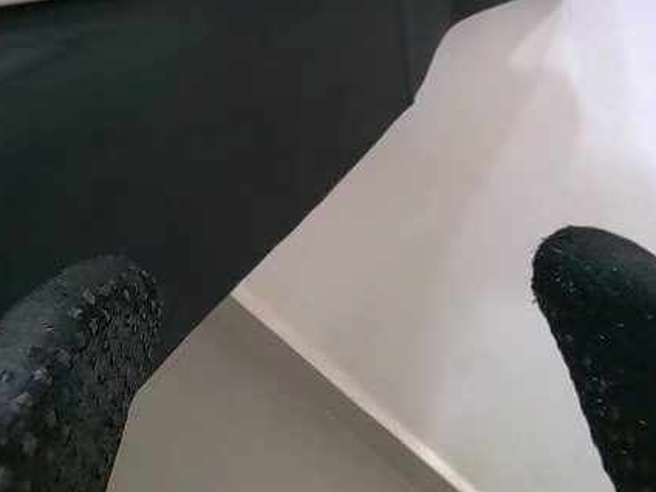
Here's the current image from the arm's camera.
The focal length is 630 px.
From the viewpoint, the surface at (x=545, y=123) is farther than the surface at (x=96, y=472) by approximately 43.3 centimetres.
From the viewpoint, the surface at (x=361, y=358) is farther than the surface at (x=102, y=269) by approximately 74.9 centimetres.
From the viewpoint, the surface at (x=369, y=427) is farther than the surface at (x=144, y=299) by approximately 79.4 centimetres.
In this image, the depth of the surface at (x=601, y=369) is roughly 8.4 centimetres.
